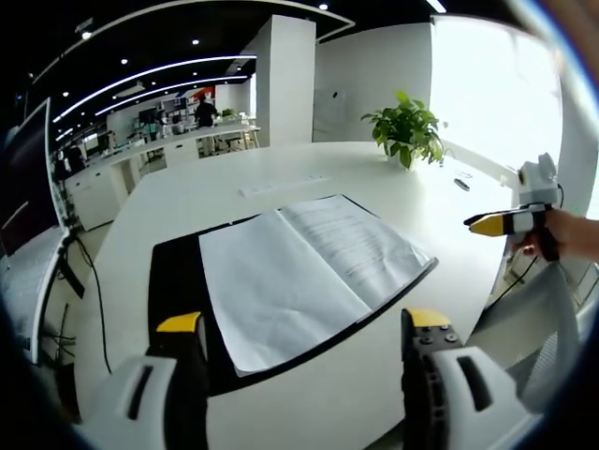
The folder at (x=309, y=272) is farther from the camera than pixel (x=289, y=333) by 3.1 in.
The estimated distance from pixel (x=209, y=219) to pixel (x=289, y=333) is 12.9 in.
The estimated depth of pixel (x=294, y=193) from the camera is 21.4 in.
